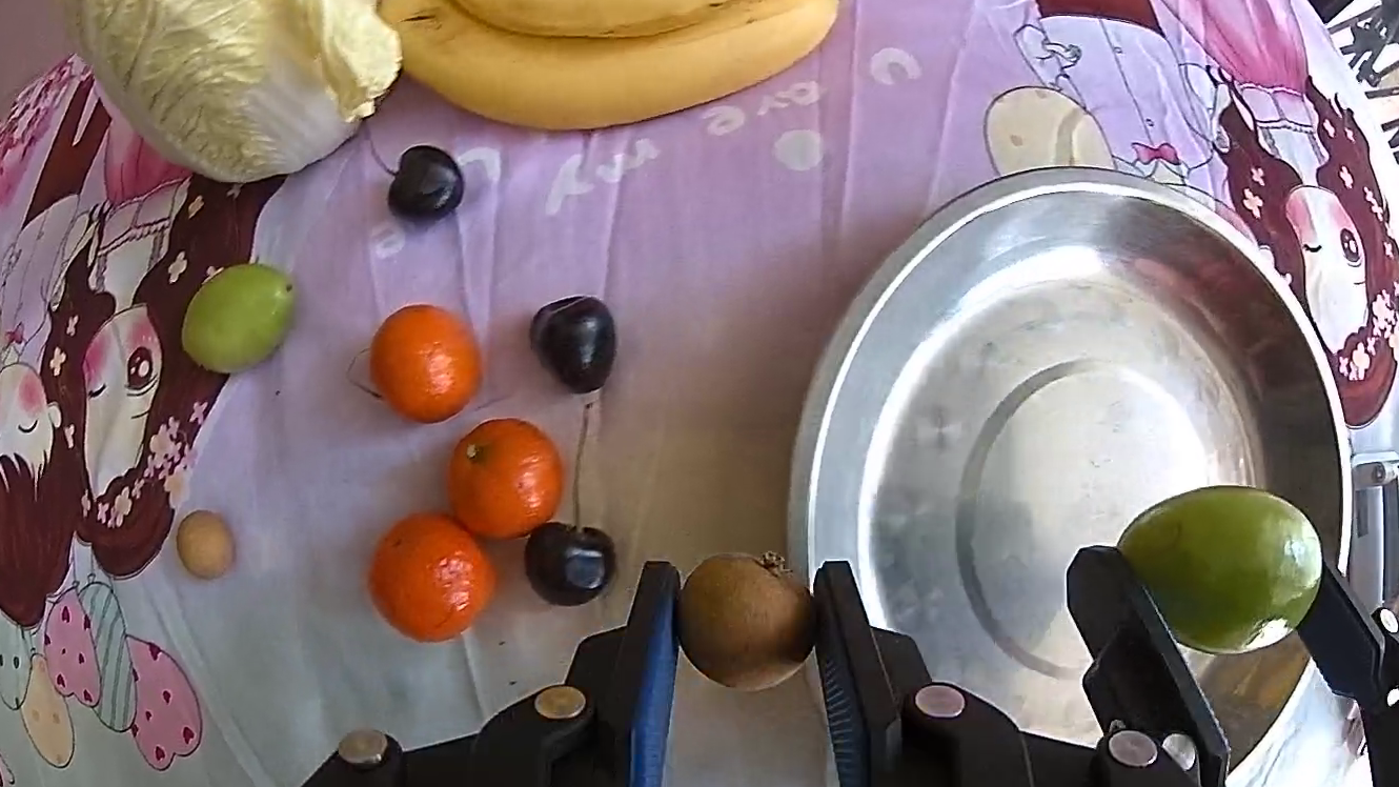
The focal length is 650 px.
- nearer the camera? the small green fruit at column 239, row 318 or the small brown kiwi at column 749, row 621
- The nearer one is the small brown kiwi.
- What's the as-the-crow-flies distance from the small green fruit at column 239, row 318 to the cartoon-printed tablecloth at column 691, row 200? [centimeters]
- My estimate is 16.4 centimeters.
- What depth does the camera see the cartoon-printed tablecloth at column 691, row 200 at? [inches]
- Roughly 8.1 inches.
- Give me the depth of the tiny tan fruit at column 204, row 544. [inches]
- 6.7 inches.
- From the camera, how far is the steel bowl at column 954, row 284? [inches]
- It's roughly 7.5 inches from the lens.
